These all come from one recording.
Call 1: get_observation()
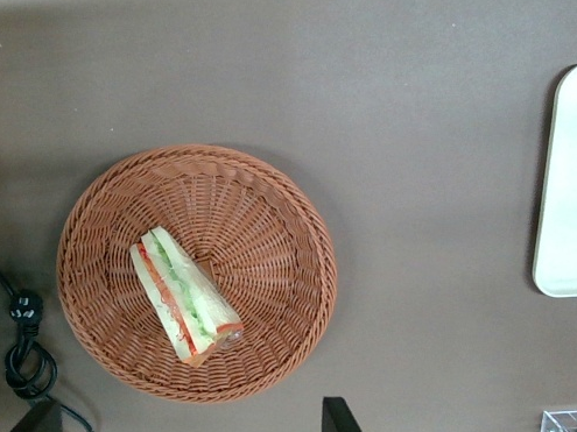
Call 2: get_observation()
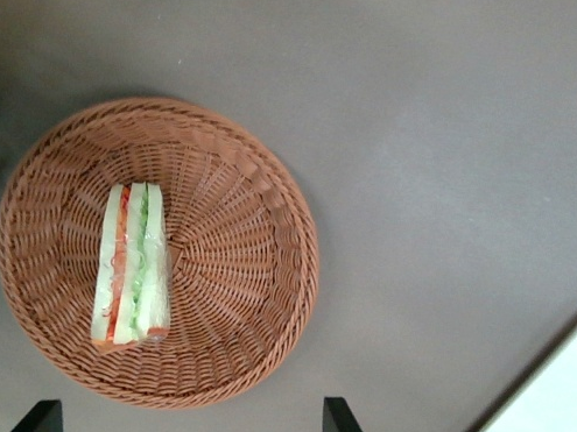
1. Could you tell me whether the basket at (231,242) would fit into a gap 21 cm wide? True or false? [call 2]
false
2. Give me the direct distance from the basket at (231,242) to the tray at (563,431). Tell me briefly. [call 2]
It's about 41.3 cm.
